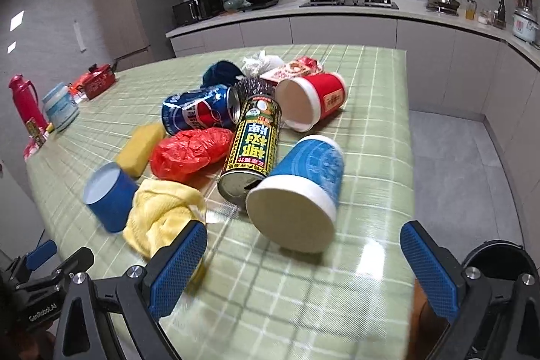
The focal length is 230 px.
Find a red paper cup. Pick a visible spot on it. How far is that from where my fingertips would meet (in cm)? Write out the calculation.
Where the fingertips would meet: at (304, 219), depth ≈ 12.9 cm
Red paper cup: at (307, 98), depth ≈ 25.8 cm
Ahead = object depth - fingertip depth = 25.8 - 12.9 = 12.9 cm
Right of the fingertips ≈ 0.5 cm
Down from the fingertips ≈ -10.1 cm
Straight-line distance = √(ahead² + right² + down²) = √(12.9² + 0.5² + (-10.1)²) = 16.4 cm
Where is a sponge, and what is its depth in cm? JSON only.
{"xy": [134, 156], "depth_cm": 27.0}
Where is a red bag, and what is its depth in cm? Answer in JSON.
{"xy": [178, 156], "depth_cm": 22.1}
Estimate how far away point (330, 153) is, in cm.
19.3
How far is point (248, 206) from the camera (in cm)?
16.3
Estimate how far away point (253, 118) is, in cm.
24.3
